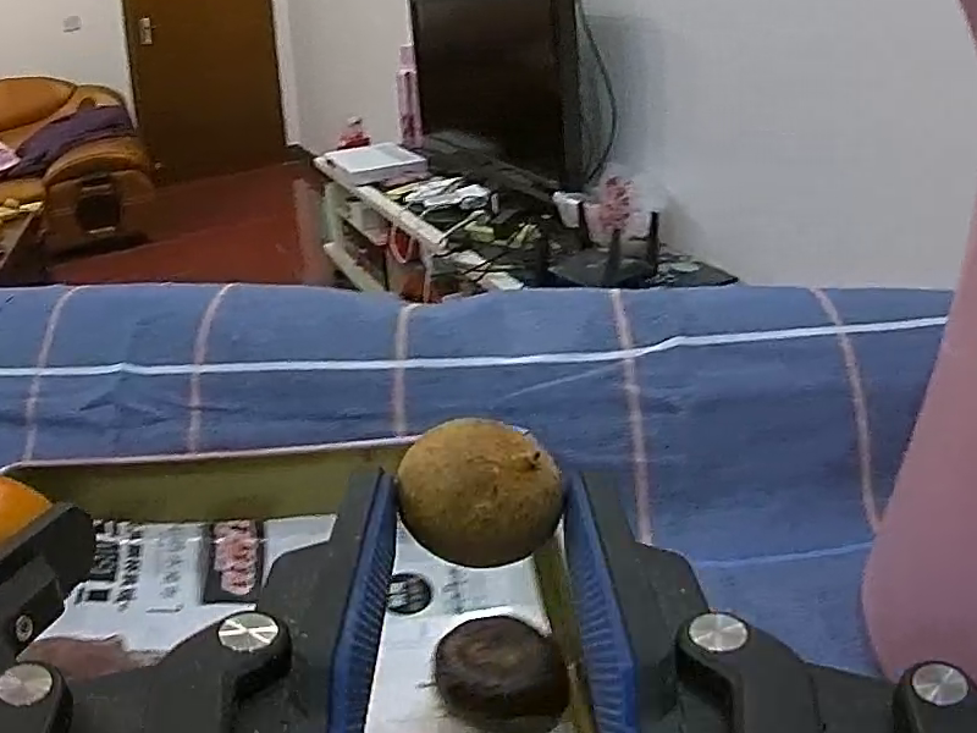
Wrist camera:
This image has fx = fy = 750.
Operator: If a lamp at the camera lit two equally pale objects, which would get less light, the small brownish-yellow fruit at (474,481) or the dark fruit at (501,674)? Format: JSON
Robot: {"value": "the dark fruit"}
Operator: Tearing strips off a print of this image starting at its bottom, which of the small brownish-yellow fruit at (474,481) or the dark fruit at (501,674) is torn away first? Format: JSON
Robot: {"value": "the dark fruit"}
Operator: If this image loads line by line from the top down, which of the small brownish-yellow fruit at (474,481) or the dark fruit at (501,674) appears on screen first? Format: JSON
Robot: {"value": "the small brownish-yellow fruit"}
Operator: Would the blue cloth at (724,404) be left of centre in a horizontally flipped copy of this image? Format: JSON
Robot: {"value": "yes"}
